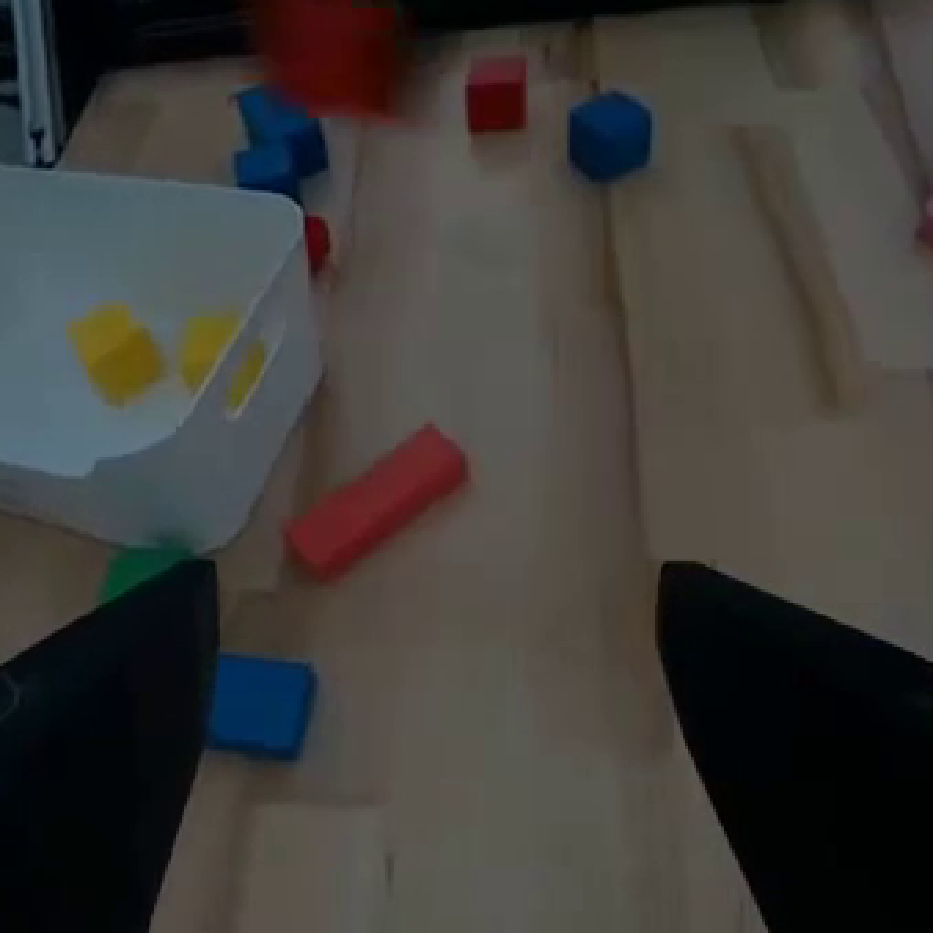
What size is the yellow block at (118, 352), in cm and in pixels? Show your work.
Actual span ≈ 4.1 cm
Endpoints: (96, 312), (140, 391)
Span in the image = √((140 − 96)² + (391 − 312)²) = 90 px
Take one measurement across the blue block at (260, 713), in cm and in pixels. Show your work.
Actual span ≈ 3.1 cm
Endpoints: (255, 755), (268, 660)
Span in the image = √((268 − 255)² + (755 − 660)²) = 96 px
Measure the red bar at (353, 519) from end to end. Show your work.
Actual span ≈ 7.7 cm
Endpoints: (298, 560), (456, 446)
Span in the image = √((456 − 298)² + (560 − 446)²) = 195 px
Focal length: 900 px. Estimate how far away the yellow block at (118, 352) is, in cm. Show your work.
Depth = focal length × actual span ÷ span in the image = 900 × 4.1 ÷ 90 = 41.0 cm
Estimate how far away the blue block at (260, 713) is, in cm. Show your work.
Depth = focal length × actual span ÷ span in the image = 900 × 3.1 ÷ 96 = 29.1 cm
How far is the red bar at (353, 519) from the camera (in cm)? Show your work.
Depth = focal length × actual span ÷ span in the image = 900 × 7.7 ÷ 195 = 35.5 cm
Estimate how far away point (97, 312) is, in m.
0.41
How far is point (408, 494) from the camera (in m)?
0.35
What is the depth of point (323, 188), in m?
0.50
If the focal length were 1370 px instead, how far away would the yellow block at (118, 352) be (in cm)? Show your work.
Depth = focal length × actual span ÷ span in the image = 1370 × 4.1 ÷ 90 = 62.4 cm
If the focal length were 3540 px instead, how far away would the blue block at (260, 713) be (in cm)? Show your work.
Depth = focal length × actual span ÷ span in the image = 3540 × 3.1 ÷ 96 = 114.3 cm
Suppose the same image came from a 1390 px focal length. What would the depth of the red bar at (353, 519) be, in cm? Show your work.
Depth = focal length × actual span ÷ span in the image = 1390 × 7.7 ÷ 195 = 54.9 cm
